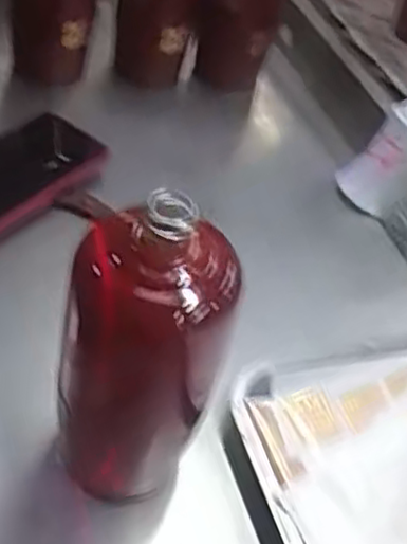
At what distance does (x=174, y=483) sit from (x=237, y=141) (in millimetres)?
430

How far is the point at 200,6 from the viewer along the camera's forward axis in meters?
0.758

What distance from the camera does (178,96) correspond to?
2.626 ft

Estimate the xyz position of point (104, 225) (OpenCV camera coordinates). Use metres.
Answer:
(-0.046, -0.022, 0.351)

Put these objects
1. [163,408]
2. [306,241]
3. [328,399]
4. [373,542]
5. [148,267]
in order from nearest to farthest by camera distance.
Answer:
[148,267], [163,408], [373,542], [328,399], [306,241]

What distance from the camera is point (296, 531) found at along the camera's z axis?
43.6cm

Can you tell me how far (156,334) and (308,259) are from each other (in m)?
0.303

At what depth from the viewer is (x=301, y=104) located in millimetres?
1006

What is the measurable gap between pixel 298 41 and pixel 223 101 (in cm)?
18.2

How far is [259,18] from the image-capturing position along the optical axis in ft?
2.514

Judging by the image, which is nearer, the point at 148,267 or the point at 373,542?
the point at 148,267

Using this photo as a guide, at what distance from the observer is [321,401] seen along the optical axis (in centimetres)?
50.2

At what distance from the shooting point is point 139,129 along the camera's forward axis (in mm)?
758

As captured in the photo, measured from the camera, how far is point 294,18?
880 millimetres

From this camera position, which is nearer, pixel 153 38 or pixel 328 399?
pixel 328 399

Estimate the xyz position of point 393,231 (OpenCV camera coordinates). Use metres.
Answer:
(0.164, -0.036, 0.665)

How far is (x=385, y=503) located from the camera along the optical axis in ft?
1.549

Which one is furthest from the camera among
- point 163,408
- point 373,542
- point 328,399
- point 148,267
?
point 328,399

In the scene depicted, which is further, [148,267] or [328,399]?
[328,399]

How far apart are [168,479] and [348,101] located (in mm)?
690

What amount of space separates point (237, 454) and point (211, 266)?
0.153 metres

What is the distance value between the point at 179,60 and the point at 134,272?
1.581ft

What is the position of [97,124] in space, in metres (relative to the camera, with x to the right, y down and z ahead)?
(-0.103, -0.143, 0.727)
